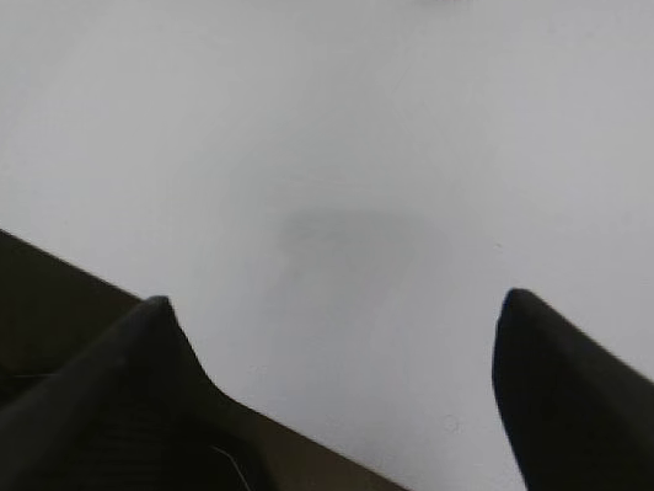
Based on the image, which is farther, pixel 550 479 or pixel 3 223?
pixel 3 223

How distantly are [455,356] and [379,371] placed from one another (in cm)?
4.0

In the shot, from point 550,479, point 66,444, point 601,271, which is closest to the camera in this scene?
point 66,444

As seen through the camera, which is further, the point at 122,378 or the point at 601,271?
the point at 601,271

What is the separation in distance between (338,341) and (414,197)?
0.092 m

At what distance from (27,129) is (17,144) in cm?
1.0

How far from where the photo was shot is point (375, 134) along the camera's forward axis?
0.353 metres

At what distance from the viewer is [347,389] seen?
1.019ft

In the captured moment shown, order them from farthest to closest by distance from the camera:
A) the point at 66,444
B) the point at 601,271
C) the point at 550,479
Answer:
the point at 601,271 → the point at 550,479 → the point at 66,444

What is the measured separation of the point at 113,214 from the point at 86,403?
0.276 meters

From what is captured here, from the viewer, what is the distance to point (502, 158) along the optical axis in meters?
0.347

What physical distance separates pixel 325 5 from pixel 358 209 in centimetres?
14.3

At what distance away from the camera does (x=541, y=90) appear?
36.1 cm

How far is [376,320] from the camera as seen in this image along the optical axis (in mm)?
320

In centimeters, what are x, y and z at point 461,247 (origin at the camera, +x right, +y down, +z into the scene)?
(7.4, 0.1, 33.1)

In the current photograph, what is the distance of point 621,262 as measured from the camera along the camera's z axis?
32.7 centimetres

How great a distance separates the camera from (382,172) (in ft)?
1.133

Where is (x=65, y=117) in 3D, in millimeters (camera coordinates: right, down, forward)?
(-153, -75, 359)

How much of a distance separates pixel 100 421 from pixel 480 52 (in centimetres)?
34.5

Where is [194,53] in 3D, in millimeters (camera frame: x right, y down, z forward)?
(-82, -119, 372)

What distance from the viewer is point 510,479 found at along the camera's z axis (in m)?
0.297

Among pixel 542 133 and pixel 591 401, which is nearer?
pixel 591 401

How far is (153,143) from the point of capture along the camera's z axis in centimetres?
35.3
